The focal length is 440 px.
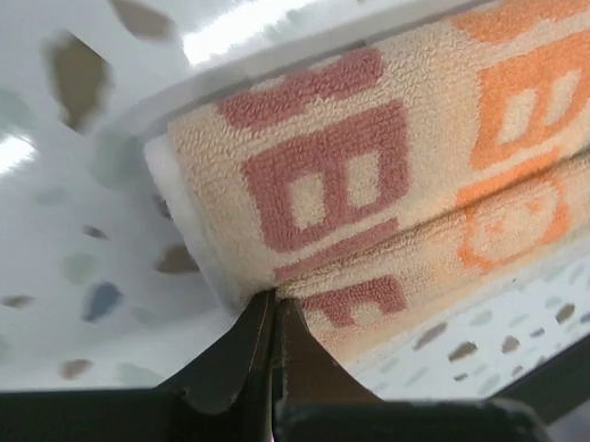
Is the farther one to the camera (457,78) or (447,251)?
(447,251)

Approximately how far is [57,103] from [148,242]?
0.145 feet

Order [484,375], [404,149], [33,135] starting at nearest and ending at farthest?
[33,135] < [404,149] < [484,375]

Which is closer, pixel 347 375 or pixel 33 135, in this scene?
pixel 347 375

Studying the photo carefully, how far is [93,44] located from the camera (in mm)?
93

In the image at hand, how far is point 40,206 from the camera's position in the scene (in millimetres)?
108

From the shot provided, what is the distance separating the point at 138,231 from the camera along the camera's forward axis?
0.402 ft

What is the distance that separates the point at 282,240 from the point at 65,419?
9.4 centimetres

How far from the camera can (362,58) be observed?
10.9 cm

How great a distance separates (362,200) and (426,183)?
0.071 feet

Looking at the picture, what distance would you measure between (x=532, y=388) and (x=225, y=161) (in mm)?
307

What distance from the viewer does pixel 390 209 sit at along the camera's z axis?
13.3cm

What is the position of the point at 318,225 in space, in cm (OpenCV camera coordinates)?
(0.7, 0.1, 12.6)

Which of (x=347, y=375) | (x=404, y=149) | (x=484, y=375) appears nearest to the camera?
(x=347, y=375)

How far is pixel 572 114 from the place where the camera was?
0.139m

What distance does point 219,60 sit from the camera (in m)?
0.105

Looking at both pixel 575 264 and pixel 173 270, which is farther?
pixel 575 264

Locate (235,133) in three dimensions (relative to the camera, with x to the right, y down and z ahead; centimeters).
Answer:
(-1.4, -2.1, 10.5)

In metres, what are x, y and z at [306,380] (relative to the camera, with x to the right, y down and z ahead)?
(0.002, 0.028, 0.077)

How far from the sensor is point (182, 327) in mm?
150

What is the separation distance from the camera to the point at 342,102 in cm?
10.9

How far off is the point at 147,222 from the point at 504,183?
0.114 metres

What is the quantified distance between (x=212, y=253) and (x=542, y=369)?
281mm
